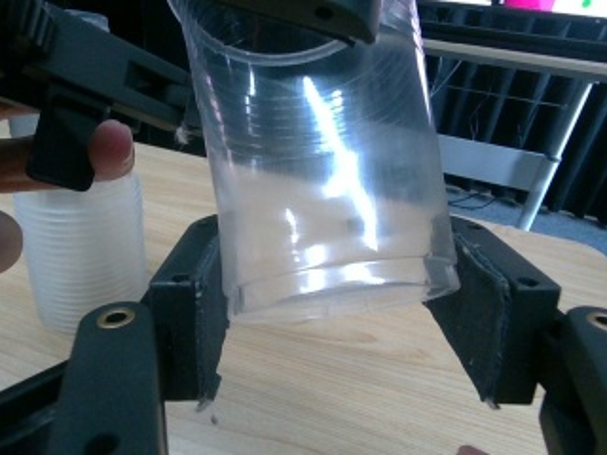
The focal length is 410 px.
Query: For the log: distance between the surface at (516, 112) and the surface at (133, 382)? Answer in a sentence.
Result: The segment joining the surface at (516, 112) and the surface at (133, 382) has a length of 2216 mm.
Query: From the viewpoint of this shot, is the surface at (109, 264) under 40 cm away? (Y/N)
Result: Y
